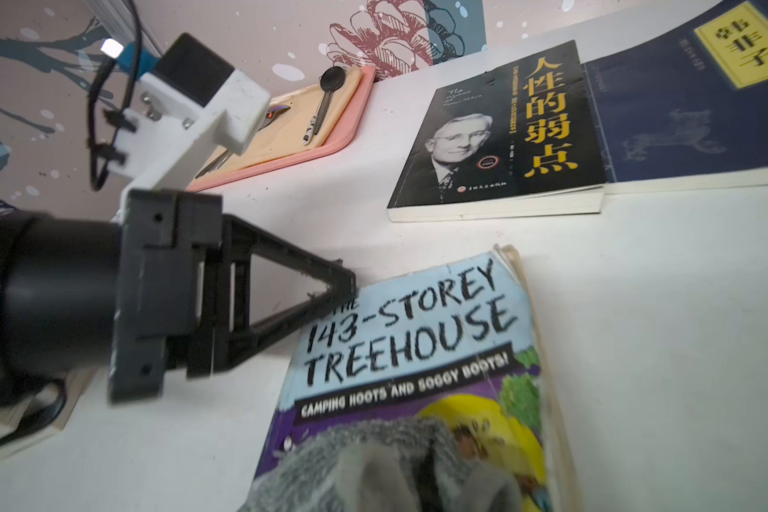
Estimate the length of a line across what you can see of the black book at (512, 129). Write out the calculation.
Physical size ≈ 13.5 cm
Edges: (417, 134), (594, 126)
Size in the image = √((594 - 417)² + (134 - 126)²) = 177 px
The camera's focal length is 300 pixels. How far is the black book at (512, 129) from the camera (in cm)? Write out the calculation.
Depth = focal length · physical size / size in the image = 300 · 13.5 / 177 = 22.9 cm
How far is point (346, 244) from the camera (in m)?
0.241
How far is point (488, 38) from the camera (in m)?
0.413
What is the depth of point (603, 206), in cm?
17.4
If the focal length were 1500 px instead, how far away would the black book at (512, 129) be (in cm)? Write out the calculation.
Depth = focal length · physical size / size in the image = 1500 · 13.5 / 177 = 114.4 cm
